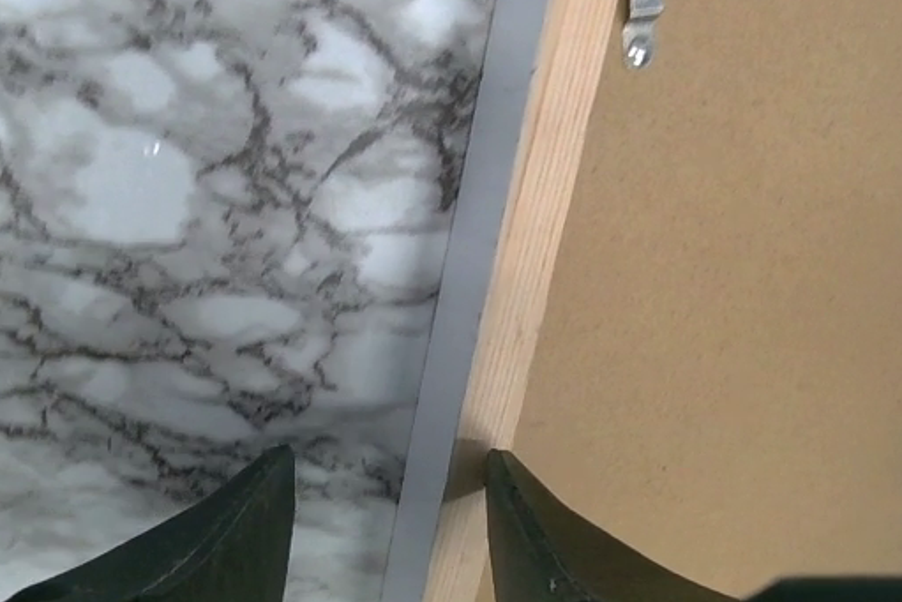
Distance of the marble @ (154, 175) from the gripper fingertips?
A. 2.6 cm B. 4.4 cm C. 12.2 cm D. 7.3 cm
D
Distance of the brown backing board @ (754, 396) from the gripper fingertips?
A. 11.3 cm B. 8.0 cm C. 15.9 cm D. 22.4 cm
A
